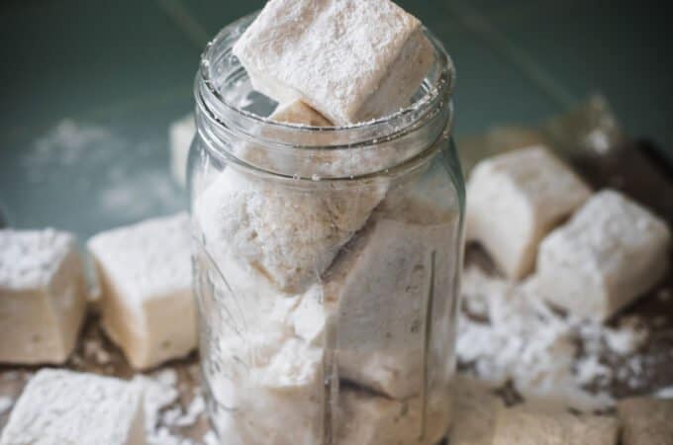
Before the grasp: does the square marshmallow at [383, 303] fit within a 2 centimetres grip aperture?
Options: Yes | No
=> No
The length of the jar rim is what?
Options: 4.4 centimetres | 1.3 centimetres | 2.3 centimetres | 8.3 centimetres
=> 8.3 centimetres
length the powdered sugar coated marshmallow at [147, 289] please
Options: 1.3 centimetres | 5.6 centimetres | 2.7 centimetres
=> 5.6 centimetres
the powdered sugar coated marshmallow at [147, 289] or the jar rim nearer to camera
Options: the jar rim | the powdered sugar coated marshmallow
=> the jar rim
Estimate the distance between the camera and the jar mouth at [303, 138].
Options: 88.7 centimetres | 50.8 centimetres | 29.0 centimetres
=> 50.8 centimetres
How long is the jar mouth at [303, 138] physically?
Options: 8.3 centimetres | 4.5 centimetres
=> 8.3 centimetres
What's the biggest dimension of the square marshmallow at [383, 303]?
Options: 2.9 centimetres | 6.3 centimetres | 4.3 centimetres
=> 6.3 centimetres
